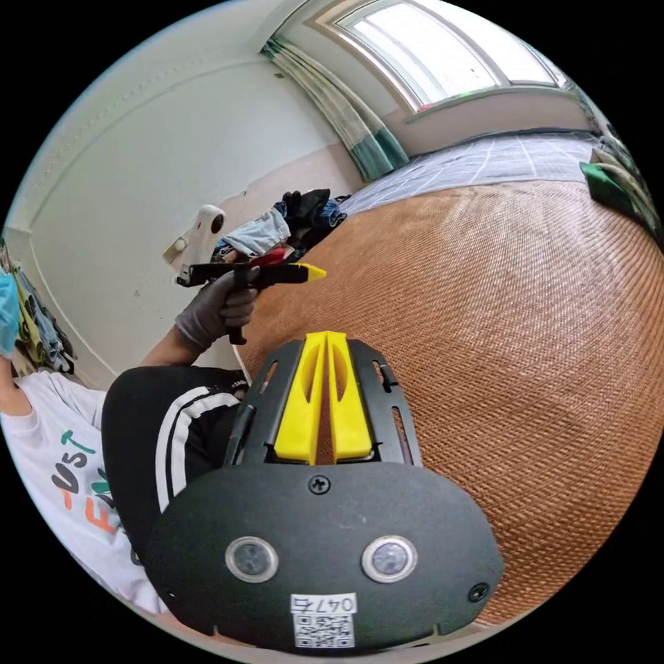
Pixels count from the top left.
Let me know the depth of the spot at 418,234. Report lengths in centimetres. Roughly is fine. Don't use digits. thirty-six centimetres
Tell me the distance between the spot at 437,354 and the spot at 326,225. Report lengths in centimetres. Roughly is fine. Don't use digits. eighty-seven centimetres
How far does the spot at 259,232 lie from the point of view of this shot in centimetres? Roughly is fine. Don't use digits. seventy centimetres
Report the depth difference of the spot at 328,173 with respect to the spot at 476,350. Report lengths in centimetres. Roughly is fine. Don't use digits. one hundred sixty centimetres
